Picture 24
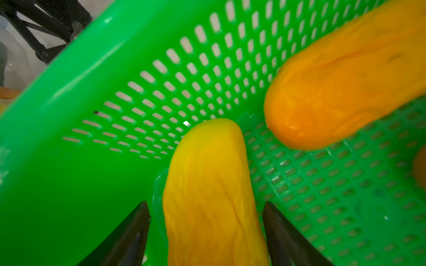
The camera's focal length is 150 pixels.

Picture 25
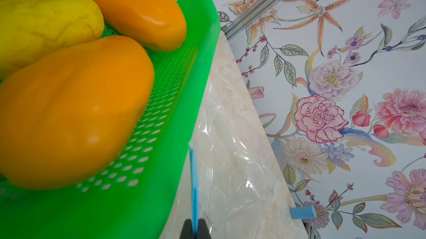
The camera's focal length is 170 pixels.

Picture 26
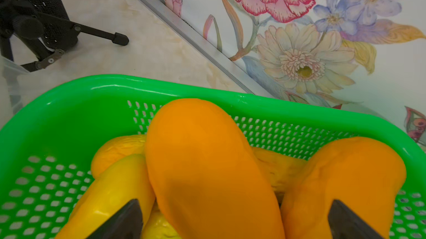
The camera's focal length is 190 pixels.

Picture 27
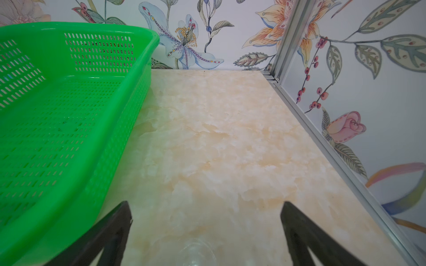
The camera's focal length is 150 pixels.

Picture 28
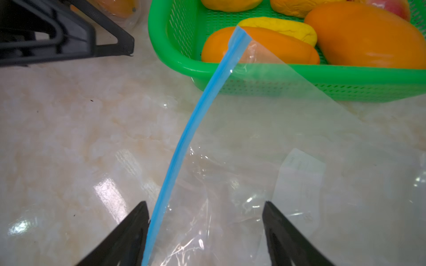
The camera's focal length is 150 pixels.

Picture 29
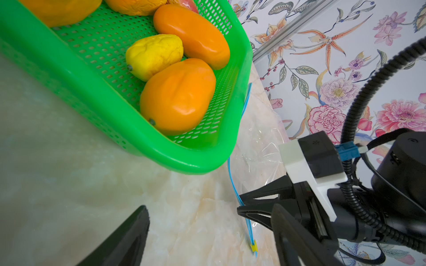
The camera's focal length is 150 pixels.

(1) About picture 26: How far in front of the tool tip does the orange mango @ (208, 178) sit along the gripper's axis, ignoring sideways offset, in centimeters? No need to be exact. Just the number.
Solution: 3
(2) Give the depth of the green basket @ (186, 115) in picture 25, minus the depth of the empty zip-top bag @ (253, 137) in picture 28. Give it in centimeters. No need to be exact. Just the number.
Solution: -10
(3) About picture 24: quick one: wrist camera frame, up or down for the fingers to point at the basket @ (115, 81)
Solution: up
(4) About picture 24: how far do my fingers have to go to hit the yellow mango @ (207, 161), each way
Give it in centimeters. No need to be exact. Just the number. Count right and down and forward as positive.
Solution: [0, -3, 1]
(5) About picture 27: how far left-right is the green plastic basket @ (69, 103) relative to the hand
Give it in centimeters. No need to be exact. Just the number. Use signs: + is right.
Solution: -25
